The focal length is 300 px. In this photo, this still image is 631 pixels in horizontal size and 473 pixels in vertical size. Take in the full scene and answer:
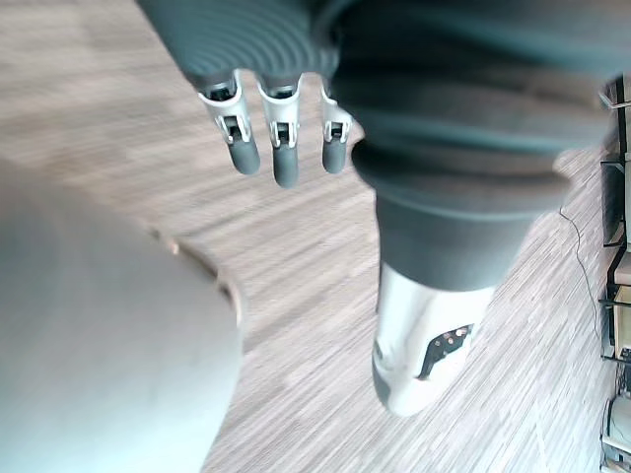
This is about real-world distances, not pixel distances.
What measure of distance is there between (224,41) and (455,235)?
0.072 m

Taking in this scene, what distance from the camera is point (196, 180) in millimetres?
594

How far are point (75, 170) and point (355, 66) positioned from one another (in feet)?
1.960

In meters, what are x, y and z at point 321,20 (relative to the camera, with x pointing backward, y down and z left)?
(-0.061, -0.045, 0.000)

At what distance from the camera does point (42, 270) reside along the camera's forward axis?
0.155 meters

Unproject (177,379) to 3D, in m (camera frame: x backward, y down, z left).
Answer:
(-0.180, 0.082, 0.088)

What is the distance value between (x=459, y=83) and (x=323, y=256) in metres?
0.724

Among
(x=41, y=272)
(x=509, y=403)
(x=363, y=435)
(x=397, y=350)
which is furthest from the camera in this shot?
(x=509, y=403)

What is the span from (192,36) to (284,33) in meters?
0.022

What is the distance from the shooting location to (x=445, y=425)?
3.651 ft

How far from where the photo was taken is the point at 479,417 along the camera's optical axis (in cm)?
126.0

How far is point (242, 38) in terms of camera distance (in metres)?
0.071

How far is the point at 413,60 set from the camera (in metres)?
0.057

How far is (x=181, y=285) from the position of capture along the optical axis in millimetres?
201

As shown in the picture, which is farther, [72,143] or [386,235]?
[72,143]

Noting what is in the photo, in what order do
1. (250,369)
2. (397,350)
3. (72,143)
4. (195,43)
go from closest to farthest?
(195,43) → (397,350) → (72,143) → (250,369)

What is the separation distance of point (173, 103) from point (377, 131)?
0.628 m

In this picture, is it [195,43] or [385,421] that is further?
[385,421]

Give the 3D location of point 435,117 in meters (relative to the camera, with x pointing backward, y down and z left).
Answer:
(-0.057, -0.024, -0.021)

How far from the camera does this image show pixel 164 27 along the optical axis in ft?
0.227

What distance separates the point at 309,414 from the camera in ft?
2.514

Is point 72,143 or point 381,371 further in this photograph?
point 72,143

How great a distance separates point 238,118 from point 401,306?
12.1 centimetres
